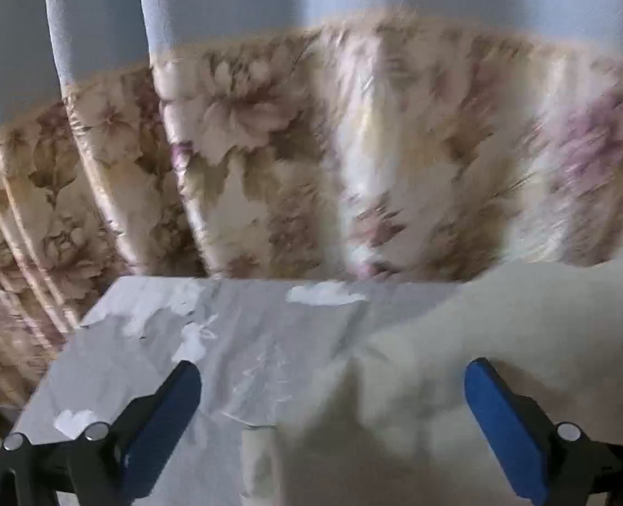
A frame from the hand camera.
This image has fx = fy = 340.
> Looking at this photo, what's the depth of the grey table seen at column 154, row 342? No need to be exact.
301 millimeters
> How far away from the viewer does pixel column 270, row 194 sit? No need to be exact.
404 millimeters
> In the actual world, pixel column 236, row 162 is how far from pixel column 102, row 56? No need to be exact.
207 millimeters
